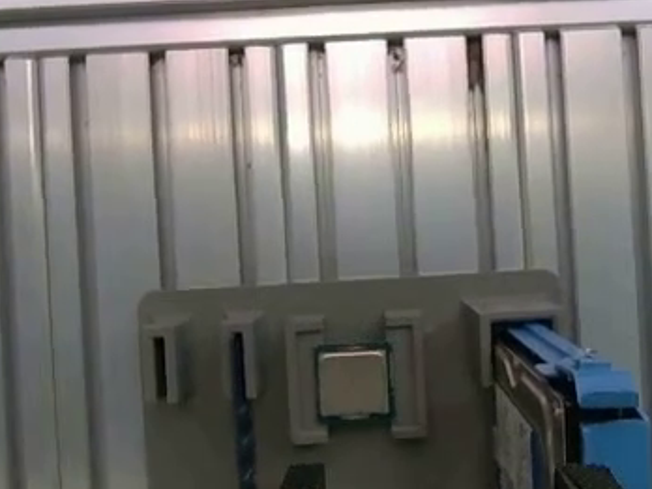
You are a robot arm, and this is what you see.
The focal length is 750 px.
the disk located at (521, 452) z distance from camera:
27.6 cm
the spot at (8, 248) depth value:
38.9 cm
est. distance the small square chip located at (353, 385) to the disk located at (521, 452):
10.0 cm
